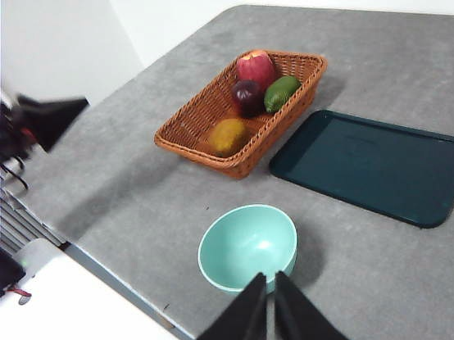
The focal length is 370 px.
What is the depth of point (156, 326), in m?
0.454
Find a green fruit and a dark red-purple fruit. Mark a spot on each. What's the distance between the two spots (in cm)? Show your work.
Green fruit: at (282, 92), depth ≈ 61.5 cm
Dark red-purple fruit: at (245, 96), depth ≈ 63.2 cm
Gap across the image ≈ 6.2 cm
Depth gap = 63.2 − 61.5 = 1.7 cm
Straight-line distance = √(gap across the image² + depth gap²) = √(6.2² + 1.7²) = 6.4 cm
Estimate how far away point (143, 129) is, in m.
0.754
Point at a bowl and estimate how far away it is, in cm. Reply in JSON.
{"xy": [245, 242], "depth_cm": 47.3}
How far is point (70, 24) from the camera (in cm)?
133.5
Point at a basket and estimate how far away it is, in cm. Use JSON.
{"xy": [184, 131], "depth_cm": 65.1}
